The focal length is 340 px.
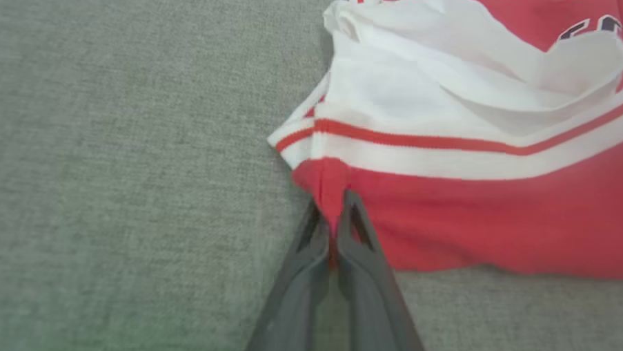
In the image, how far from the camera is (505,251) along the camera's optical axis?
110 mm

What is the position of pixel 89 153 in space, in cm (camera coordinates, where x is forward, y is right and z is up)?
(10.2, -6.6, 0.7)

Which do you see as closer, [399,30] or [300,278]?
[300,278]

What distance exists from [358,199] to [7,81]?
11.8 cm

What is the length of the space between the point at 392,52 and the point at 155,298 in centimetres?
12.7

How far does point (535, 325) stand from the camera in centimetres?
10.4

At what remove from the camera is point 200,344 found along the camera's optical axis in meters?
0.082

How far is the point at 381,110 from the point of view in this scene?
0.397 feet

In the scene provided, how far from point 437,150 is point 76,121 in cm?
11.7

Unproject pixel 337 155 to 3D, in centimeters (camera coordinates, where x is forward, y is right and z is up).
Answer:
(10.9, 0.8, 0.6)

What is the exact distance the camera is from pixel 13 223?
87 mm

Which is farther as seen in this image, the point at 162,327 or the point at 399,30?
the point at 399,30

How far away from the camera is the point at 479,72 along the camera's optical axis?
5.85 inches

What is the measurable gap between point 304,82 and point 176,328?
0.100 m

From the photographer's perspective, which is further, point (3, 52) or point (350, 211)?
point (3, 52)

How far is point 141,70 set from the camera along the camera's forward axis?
12.5cm

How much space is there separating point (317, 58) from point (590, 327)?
0.148 meters

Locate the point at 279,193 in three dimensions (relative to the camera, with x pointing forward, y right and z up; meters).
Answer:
(0.108, -0.010, -0.006)

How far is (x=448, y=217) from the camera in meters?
0.111

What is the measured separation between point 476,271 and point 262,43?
0.124m

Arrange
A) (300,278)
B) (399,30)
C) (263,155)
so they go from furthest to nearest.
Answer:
(399,30) → (263,155) → (300,278)

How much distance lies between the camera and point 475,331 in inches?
3.85

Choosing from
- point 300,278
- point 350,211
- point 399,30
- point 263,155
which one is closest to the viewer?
point 300,278
